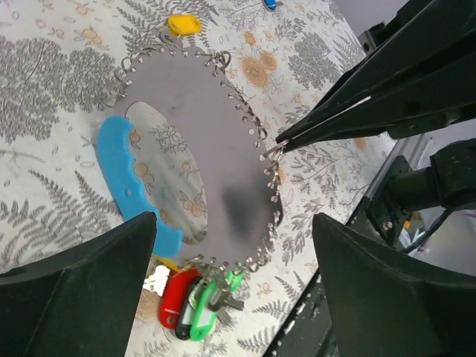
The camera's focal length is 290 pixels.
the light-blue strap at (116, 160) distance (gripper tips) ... 119 mm
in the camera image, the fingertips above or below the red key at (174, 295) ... above
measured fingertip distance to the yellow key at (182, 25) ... 260 mm
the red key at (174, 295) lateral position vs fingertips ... 46 mm to the left
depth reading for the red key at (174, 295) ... 220 mm
